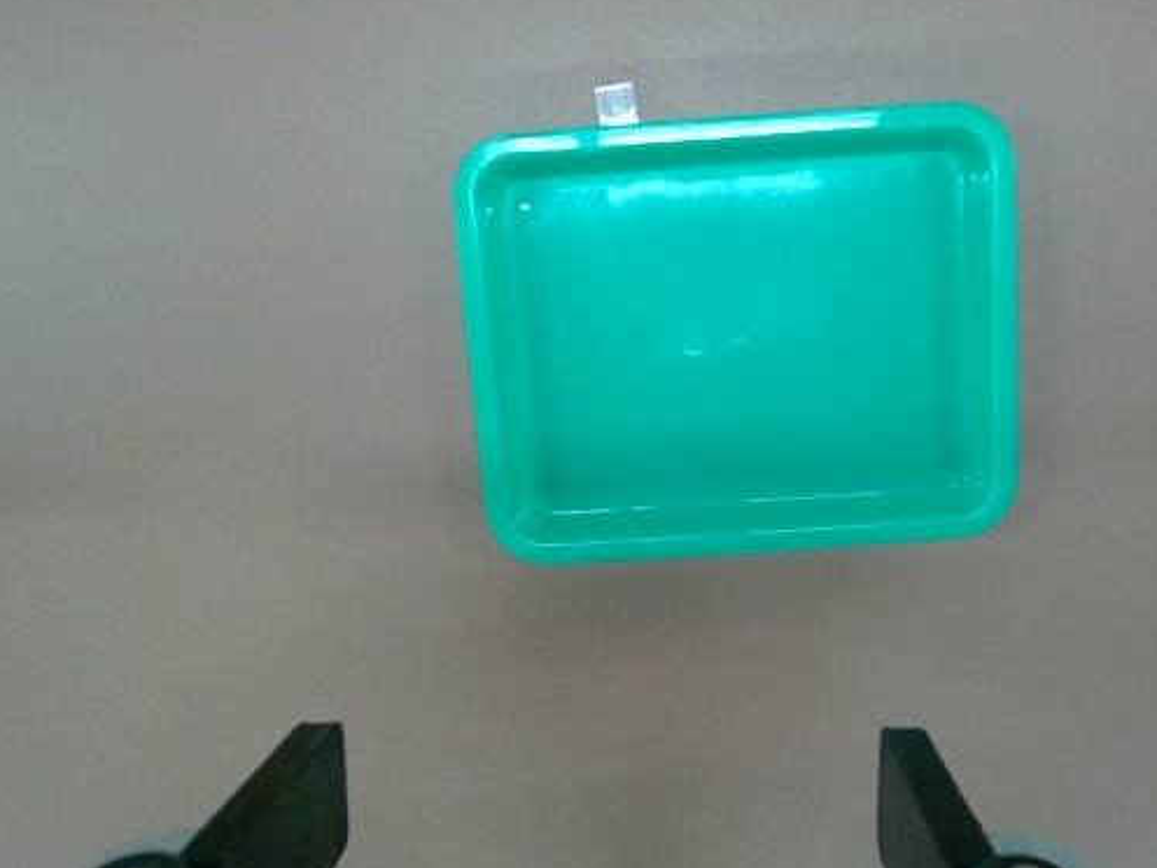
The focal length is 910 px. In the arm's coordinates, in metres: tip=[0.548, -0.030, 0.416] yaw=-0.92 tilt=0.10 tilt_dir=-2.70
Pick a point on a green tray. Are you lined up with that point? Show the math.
Green tray: pixel (735, 537)
Going straight down, the gripper lands at: (669, 379)
Offset right in the picture ≈ 0.039 m
Offset up in the picture ≈ -0.095 m
Picture right, in the arm's axes = (cos(yaw), sin(yaw)) = (cos(-0.92), sin(-0.92)) = (0.606, -0.796)
Picture up, in the arm's axes = (-sin(yaw), cos(yaw)) = (0.796, 0.606)
Move = offset right * picture right + offset up * picture up = 0.039 * (0.606, -0.796) + (-0.095) * (0.796, 0.606) = (-0.052, -0.089) m
Target = tip + move = (0.548, -0.030) + (-0.052, -0.089) = (0.496, -0.119) m
Distance to move = sqrt((-0.052)^2 + (-0.089)^2) = 0.103 m
Lined up (within 0.02 m)? 0.103 >= 0.02, so no
